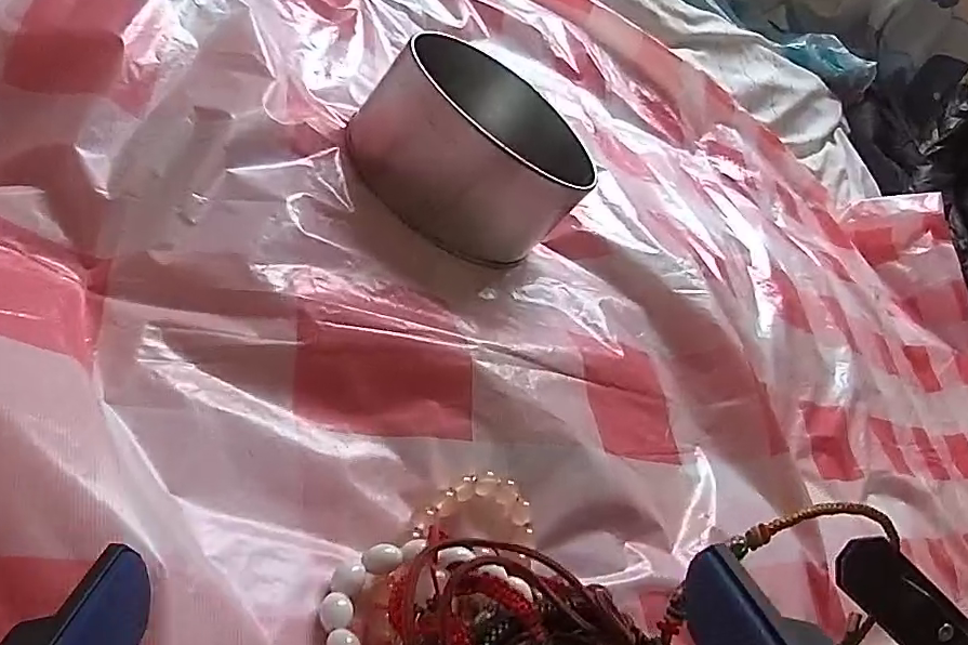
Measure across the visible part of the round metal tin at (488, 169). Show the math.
Actual size ≈ 9.2 cm
Endpoints: (375, 86), (559, 222)
Apparent size = √((559 - 375)² + (222 - 86)²) = 229 px
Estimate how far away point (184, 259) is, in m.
0.188
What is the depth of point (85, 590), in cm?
9.1
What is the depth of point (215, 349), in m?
0.180
